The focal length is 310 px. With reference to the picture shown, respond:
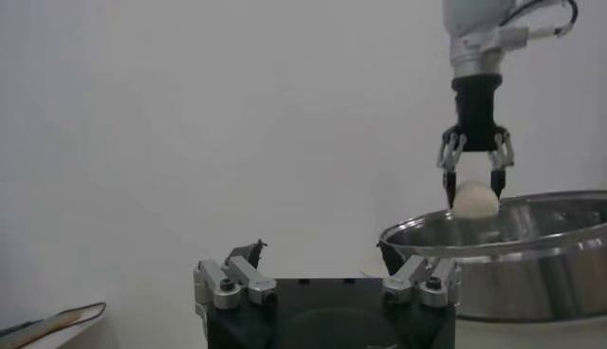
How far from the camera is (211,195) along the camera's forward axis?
68.2 cm

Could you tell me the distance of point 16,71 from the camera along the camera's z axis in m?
0.653

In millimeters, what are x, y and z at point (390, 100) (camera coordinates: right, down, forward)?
(194, -172, 710)

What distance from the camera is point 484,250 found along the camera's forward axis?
0.932 feet

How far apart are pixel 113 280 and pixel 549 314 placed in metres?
0.748

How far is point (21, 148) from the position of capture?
65.4cm

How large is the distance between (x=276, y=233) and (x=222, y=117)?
11.12 inches

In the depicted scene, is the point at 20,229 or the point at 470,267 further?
the point at 20,229

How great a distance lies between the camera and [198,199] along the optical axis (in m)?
0.680

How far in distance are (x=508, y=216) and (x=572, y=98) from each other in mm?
465

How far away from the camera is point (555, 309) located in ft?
0.856

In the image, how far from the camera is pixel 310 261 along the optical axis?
0.694 m

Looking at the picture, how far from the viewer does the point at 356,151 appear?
703 millimetres

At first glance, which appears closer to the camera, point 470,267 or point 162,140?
point 470,267

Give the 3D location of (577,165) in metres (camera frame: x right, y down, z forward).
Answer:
(0.645, -0.024, 0.731)

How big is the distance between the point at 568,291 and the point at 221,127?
62.1 centimetres
